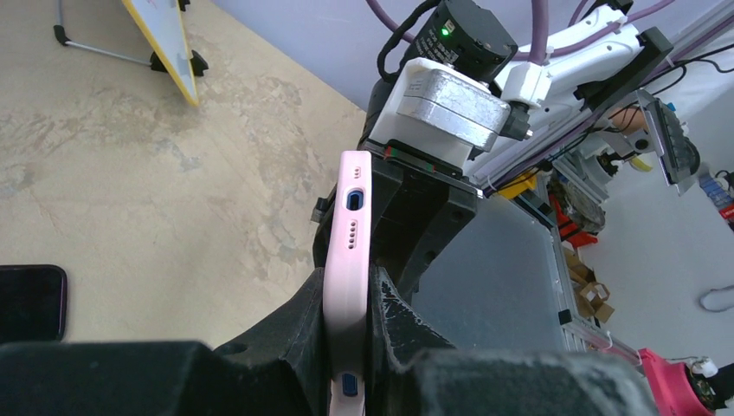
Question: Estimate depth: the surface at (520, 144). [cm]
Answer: 76.4

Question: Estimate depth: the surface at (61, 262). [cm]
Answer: 33.7

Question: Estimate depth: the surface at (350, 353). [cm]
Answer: 10.4

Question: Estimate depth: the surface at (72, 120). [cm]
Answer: 40.8

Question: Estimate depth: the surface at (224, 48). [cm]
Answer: 61.9

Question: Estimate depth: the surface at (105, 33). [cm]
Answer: 49.2

